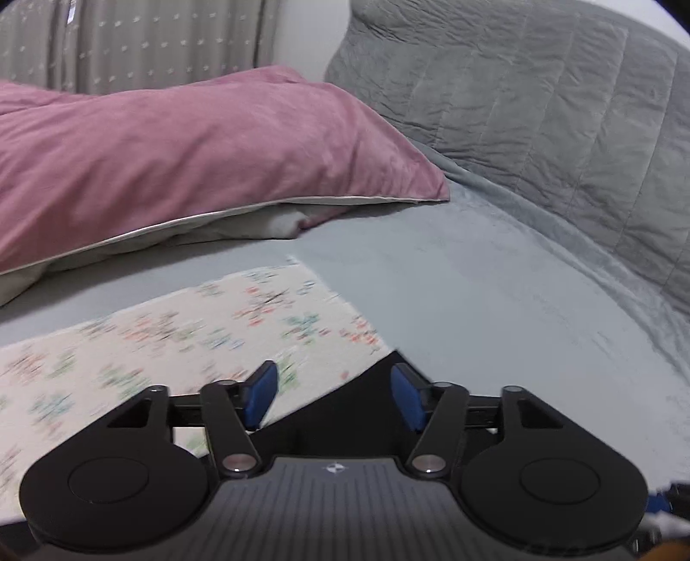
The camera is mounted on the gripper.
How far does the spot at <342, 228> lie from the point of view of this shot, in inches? About 17.2 inches.
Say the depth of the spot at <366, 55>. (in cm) The camera is 90.3 centimeters from the spot at <366, 55>.
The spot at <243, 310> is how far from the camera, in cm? Approximately 28.4 centimeters.
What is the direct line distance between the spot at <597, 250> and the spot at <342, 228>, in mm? The distance is about 501 millimeters.
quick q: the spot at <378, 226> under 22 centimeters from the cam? no
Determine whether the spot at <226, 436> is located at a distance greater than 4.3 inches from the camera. no
